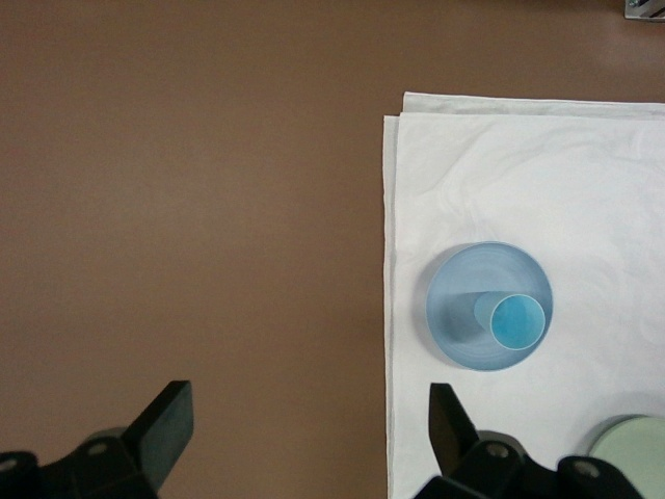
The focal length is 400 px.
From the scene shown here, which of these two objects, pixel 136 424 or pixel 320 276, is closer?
pixel 136 424

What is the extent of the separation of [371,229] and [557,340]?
34.6 centimetres

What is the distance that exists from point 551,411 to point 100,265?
73.9 centimetres

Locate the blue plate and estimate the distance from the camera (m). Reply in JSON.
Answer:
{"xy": [468, 301], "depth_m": 0.620}

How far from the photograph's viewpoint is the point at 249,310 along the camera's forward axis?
0.616 metres

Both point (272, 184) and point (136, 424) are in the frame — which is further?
point (272, 184)

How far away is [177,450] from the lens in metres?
0.136

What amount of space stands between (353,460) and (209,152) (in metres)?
0.526

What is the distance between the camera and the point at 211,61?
593 millimetres

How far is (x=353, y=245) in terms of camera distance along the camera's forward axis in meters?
0.616

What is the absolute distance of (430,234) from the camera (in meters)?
0.616

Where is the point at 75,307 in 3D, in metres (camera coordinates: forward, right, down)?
(0.606, -0.395, 0.081)

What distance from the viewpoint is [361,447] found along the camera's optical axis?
633 mm

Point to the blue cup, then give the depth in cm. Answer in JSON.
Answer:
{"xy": [516, 321], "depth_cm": 58.1}

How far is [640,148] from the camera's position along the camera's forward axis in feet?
2.034

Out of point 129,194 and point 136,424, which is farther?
point 129,194

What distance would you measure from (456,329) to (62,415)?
620 mm

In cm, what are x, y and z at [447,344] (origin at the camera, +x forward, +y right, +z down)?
(61.4, 17.0, 13.8)

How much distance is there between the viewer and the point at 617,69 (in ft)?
2.017
